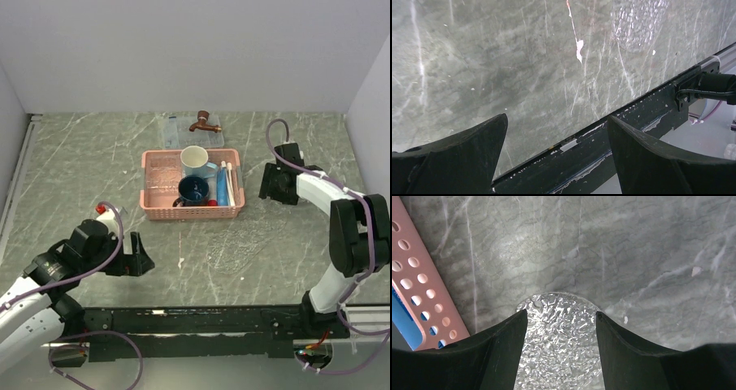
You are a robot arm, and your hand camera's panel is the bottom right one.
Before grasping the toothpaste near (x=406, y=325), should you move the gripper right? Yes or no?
No.
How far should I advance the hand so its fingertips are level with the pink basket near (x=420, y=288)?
1.5 centimeters from the fingertips.
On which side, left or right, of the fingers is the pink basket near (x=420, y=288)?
Confirmed: left.
